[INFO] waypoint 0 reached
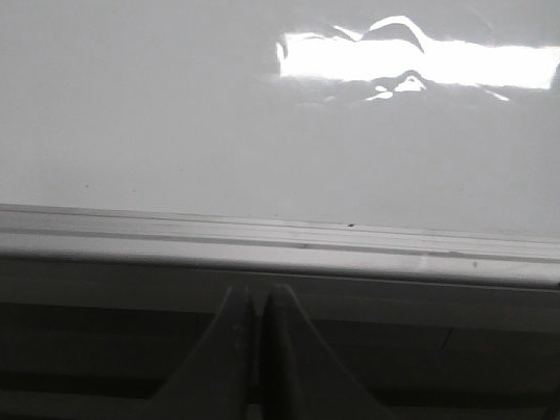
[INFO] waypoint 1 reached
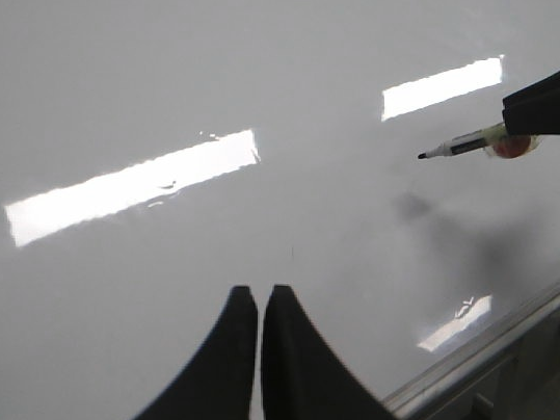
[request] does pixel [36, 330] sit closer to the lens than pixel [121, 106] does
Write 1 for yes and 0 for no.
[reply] 1
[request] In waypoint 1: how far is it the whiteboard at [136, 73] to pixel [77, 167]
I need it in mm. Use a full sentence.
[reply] The estimated distance from pixel [77, 167] to the whiteboard at [136, 73] is 98 mm.
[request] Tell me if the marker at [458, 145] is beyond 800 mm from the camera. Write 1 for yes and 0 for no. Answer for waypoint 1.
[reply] 0
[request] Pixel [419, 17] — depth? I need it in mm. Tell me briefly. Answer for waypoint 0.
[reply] Looking through the camera, pixel [419, 17] is about 227 mm away.
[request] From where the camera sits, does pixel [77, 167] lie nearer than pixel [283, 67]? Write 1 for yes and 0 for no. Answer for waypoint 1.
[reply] 1
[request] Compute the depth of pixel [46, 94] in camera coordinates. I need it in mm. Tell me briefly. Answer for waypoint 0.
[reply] The distance from the camera to pixel [46, 94] is 211 mm.
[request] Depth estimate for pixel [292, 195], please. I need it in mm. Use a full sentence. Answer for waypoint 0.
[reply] As far as I can tell, pixel [292, 195] is 209 mm from the camera.
